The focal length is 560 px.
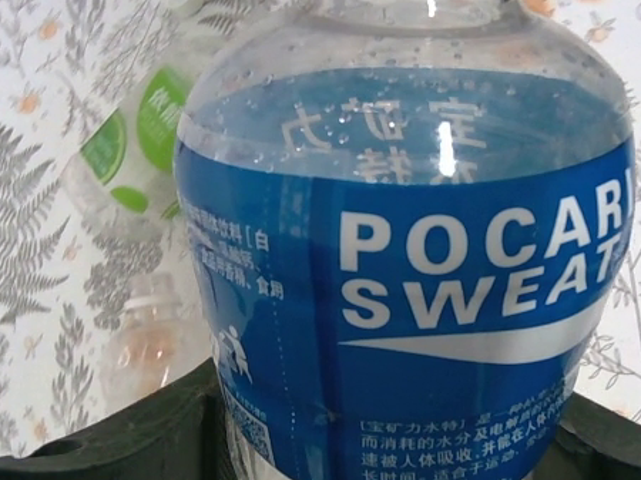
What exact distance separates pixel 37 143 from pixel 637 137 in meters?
0.410

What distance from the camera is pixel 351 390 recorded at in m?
0.062

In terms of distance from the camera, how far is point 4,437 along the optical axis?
1.374ft

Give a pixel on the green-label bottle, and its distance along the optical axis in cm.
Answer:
[131, 145], 33.3 cm

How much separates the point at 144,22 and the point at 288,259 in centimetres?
40.8

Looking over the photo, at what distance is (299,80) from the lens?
0.063m

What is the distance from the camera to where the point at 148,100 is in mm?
333

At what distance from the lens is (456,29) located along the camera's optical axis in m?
0.063

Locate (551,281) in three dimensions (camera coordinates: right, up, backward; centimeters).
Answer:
(2.5, -0.4, -5.8)

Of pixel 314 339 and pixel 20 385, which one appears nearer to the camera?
pixel 314 339

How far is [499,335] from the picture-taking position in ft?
0.192

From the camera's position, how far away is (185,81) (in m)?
0.333

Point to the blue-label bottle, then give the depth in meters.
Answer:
(402, 288), 0.055 meters

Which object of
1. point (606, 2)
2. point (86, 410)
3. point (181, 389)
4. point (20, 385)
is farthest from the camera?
point (20, 385)

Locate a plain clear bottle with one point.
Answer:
[138, 345]

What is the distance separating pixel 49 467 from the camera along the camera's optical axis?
6.3cm

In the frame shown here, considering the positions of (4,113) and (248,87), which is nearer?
(248,87)

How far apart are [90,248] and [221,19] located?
183 millimetres

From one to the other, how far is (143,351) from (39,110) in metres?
0.206

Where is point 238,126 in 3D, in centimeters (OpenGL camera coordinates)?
(-0.9, 1.3, -6.4)
